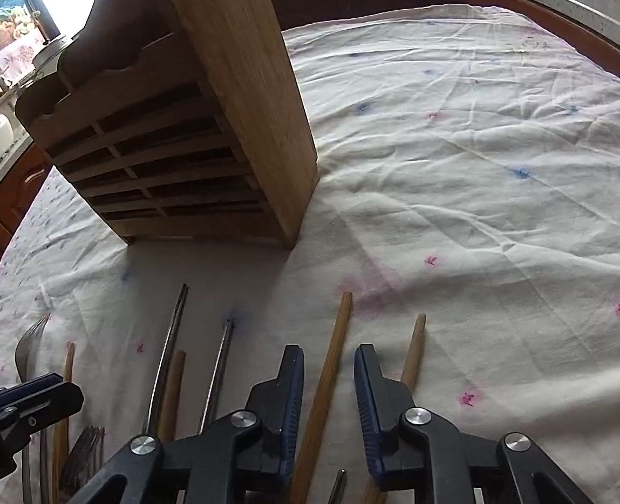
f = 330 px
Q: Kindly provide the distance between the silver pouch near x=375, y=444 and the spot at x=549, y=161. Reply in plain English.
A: I can't answer that: there isn't a silver pouch in the photo.
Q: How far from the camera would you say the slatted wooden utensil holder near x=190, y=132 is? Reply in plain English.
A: Relative to the camera, the slatted wooden utensil holder near x=190, y=132 sits at a depth of 117 millimeters.
